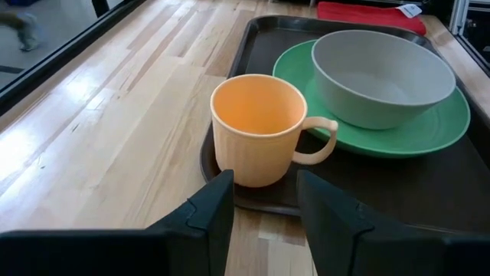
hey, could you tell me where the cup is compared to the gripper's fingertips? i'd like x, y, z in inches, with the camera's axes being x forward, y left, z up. [6.2, -0.1, 2.1]
